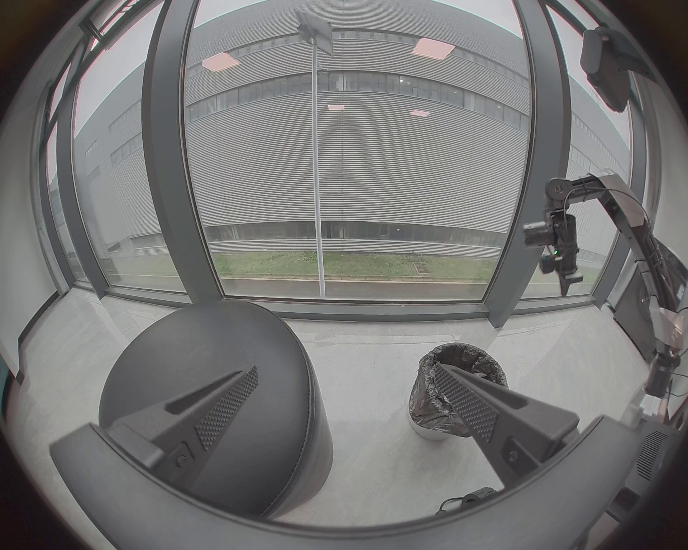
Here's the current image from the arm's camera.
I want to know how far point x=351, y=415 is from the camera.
20 inches
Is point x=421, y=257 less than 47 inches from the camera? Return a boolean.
True
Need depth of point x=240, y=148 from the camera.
22 inches
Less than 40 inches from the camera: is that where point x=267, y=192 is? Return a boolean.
True
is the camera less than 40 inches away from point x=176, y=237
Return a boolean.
True
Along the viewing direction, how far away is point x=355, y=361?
27 inches
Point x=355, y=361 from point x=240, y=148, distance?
36 inches
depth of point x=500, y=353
25 inches
